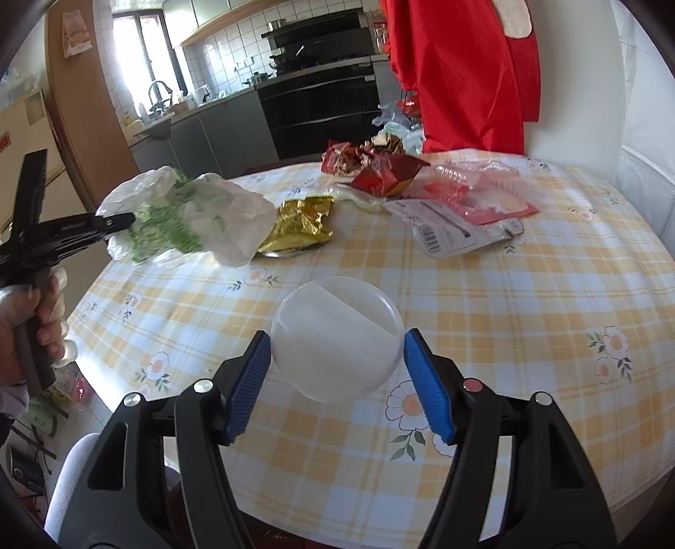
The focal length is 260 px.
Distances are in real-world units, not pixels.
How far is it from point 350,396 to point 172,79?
308.3cm

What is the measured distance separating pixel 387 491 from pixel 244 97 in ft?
7.43

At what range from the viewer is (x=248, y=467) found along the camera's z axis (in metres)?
0.14

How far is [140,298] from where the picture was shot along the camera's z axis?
0.33 meters

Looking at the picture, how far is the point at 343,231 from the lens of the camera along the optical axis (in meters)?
0.33

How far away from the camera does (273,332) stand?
0.13m

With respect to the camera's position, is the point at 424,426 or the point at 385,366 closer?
the point at 385,366

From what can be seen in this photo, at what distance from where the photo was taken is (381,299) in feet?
0.44

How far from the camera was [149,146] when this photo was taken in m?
1.08

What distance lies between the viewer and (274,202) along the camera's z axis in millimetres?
447

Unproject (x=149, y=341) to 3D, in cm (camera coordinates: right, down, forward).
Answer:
(-23.8, 9.0, 25.6)

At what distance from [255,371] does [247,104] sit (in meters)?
2.19

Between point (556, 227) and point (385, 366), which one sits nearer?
point (385, 366)

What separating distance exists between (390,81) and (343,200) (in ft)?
5.13

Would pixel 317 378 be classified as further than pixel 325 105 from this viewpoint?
No

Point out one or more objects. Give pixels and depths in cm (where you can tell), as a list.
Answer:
- gold foil wrapper [300, 226]: 32.2 cm
- barcode [428, 239]: 23.4 cm
- clear round plastic cup [336, 336]

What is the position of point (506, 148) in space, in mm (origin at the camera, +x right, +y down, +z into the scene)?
(342, -249, 404)

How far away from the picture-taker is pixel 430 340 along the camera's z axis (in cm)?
19.6
